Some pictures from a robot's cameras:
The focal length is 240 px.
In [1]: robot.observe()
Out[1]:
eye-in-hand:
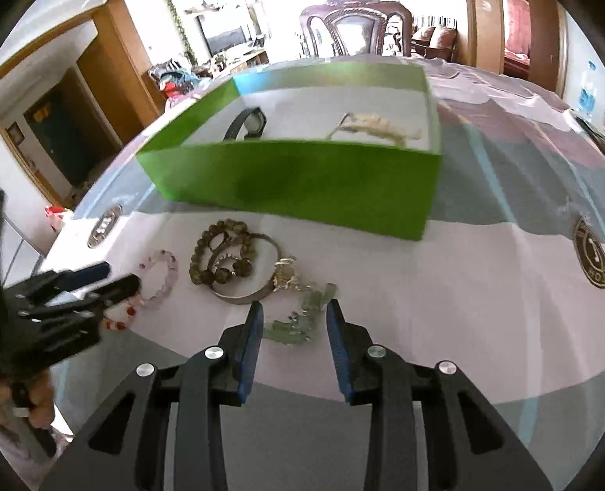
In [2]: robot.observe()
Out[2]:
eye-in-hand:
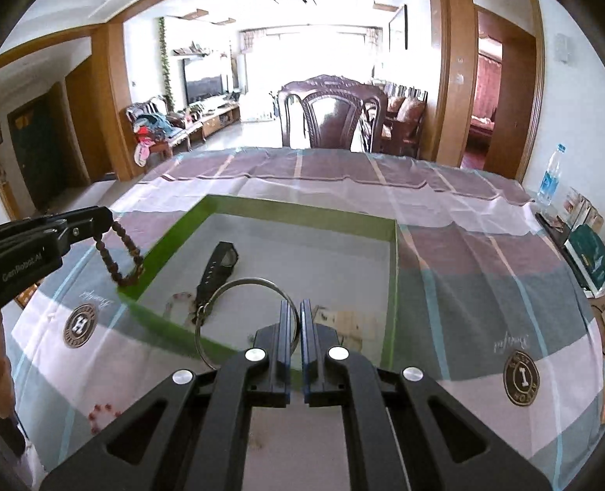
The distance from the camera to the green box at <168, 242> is 27.5cm.
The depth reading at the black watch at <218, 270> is 27.9cm.
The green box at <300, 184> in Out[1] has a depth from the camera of 15.4cm.
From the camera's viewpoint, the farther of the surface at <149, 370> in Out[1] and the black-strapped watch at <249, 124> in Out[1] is the black-strapped watch at <249, 124> in Out[1].
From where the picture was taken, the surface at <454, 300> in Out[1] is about 12.7cm away.
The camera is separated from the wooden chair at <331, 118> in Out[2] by 87.3cm.
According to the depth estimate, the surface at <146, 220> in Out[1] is 24.0cm from the camera.
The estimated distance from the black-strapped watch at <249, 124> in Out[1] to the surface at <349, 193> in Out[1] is 19.1cm.
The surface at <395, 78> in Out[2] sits 312.2cm from the camera.
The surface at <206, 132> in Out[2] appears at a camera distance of 338.7cm.
